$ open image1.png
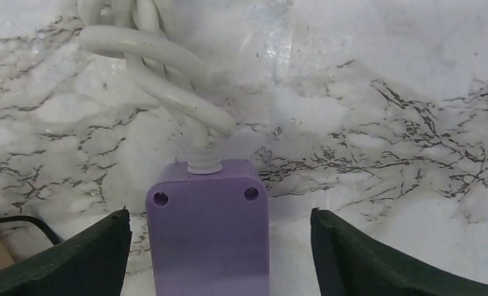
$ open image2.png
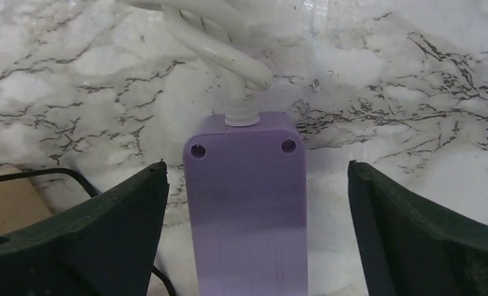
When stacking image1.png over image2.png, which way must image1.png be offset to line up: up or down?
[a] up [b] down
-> a
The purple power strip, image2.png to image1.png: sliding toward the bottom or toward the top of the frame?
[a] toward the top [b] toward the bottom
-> b
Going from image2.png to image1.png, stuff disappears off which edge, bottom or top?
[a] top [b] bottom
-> b
